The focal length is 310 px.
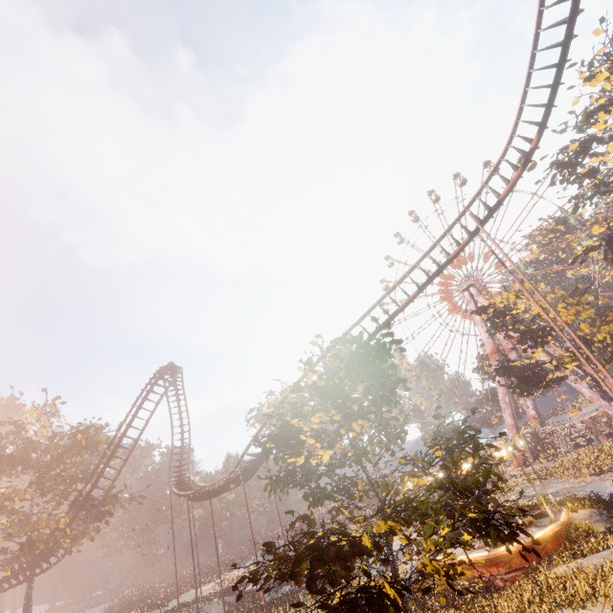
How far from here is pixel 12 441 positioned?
104ft

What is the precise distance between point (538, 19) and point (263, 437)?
2280cm

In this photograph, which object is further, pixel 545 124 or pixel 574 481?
pixel 574 481

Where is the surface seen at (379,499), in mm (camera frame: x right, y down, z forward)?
(1621, 4270, 6781)

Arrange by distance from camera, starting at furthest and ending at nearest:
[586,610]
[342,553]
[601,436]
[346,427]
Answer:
[601,436], [586,610], [346,427], [342,553]

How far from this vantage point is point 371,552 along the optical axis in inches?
185

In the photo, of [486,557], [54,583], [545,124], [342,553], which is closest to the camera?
[342,553]

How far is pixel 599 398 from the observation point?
3697 centimetres

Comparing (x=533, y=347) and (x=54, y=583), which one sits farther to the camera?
(x=54, y=583)

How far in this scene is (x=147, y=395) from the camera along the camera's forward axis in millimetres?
29938

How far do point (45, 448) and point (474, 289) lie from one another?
62.8 metres

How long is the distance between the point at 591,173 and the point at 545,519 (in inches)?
1353

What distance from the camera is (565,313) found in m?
31.0

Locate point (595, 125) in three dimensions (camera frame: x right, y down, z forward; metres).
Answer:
(25.56, -15.98, 27.12)

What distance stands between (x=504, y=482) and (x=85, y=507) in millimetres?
34096

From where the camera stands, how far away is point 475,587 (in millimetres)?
14609

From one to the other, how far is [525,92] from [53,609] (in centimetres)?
12073

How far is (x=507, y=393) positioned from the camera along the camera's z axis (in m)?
46.0

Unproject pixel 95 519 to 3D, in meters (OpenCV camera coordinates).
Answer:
(-19.29, 19.47, 28.00)

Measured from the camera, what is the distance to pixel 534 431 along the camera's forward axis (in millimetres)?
43906

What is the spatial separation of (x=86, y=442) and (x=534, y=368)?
156 feet

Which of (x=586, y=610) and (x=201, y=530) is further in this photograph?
(x=201, y=530)

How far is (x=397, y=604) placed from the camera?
429 centimetres
